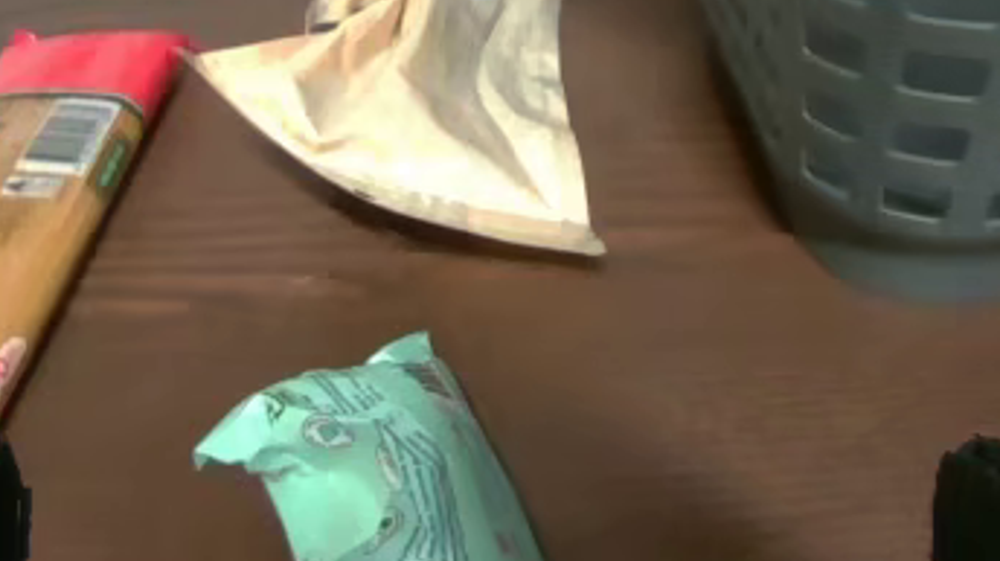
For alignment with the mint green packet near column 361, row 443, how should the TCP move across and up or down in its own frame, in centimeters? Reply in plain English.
Move 2.7 cm to the left and 9.4 cm down.
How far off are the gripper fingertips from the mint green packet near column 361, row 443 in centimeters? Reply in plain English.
Distance from the fingertips to the mint green packet near column 361, row 443: 14.4 cm.
